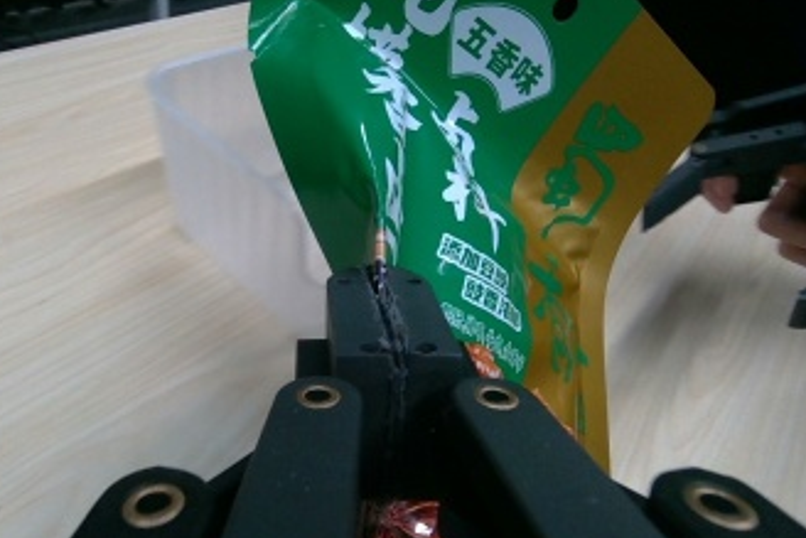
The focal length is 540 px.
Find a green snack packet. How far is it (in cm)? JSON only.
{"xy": [487, 111], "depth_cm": 16.3}
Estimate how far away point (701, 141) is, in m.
0.281
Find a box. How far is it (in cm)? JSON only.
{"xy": [237, 212], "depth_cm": 24.4}
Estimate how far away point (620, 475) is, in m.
0.256
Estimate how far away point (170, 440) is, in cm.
23.1
